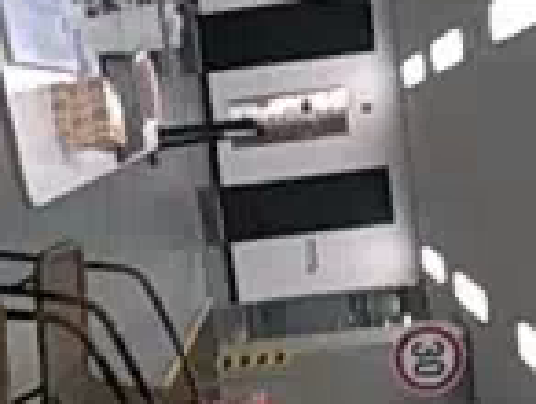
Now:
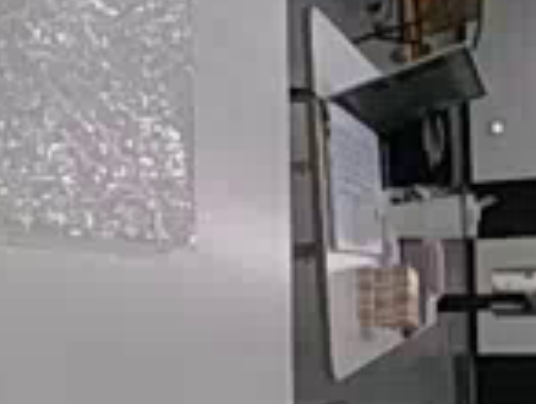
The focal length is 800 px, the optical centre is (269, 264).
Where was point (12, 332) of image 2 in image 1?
out of view
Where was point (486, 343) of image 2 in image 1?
[228, 175]
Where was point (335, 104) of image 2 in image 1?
out of view
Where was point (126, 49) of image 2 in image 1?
out of view
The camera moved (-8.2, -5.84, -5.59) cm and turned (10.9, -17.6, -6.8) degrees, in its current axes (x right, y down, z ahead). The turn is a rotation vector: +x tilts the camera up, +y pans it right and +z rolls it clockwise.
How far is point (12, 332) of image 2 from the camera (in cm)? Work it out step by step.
Match in image 1: out of view, so can't triangulate
Depth ≈ 36.3 cm
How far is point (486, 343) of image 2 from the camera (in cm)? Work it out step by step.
Match in image 1: (228, 175)
Lens distortion: small
With the camera's turn undone = (228, 175) rotated by (-10.9, 17.6, 6.8) degrees = (480, 339)
Shift in x = 480 - 486 = -6 px, too small to triangulate
Depth ≈ 819.1 cm
